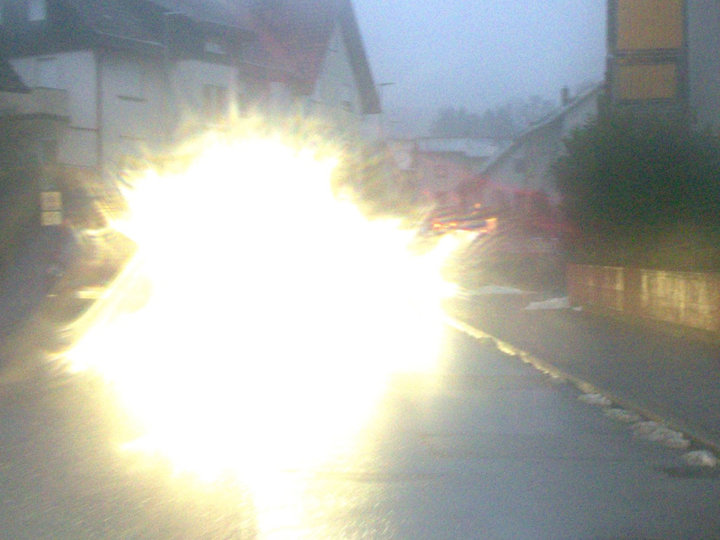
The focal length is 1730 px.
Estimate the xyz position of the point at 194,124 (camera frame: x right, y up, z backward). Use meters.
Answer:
(-6.21, 5.44, -64.89)

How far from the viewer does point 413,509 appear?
9465mm

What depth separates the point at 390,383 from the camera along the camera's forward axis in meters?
16.9

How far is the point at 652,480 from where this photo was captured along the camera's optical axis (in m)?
10.9

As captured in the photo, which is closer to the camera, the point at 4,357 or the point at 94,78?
the point at 4,357

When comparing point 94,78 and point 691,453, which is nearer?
point 691,453

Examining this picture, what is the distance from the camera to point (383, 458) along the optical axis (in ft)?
37.8

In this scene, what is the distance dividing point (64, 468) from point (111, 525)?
1.95 m

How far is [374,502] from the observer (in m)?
9.76

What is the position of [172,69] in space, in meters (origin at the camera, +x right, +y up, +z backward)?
(-7.06, 7.50, -65.11)

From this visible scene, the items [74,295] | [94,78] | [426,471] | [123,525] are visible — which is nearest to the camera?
[123,525]

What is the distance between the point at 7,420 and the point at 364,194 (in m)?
64.6

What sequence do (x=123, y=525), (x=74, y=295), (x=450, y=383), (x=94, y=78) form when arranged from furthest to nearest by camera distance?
(x=94, y=78)
(x=74, y=295)
(x=450, y=383)
(x=123, y=525)

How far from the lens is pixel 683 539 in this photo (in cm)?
879

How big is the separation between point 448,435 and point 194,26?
53432 millimetres

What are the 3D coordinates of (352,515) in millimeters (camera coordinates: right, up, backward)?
(-38, -1301, -9229)

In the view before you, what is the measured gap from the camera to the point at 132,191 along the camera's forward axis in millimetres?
63130

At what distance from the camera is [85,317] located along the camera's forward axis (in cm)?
2712

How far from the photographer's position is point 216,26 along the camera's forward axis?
6458cm

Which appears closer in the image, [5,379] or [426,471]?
[426,471]

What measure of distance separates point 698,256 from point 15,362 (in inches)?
395

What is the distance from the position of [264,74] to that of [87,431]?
193 ft

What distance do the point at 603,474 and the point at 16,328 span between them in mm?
14338
